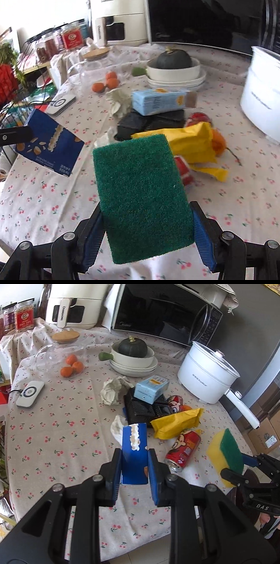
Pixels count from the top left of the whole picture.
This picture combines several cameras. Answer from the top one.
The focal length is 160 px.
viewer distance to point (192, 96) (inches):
11.8
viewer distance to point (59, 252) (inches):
2.2
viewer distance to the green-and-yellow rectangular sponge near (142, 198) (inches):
3.9
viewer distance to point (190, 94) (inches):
11.7
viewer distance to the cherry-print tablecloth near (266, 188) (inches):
8.2
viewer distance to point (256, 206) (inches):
7.5
